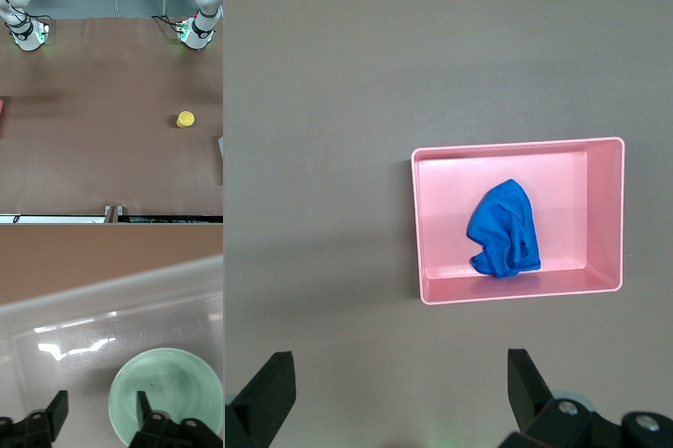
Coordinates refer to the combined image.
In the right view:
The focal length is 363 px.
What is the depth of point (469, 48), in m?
0.60
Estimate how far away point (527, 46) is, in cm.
60.5
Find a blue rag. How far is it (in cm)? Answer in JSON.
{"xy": [504, 229], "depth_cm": 62.1}
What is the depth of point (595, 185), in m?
0.62
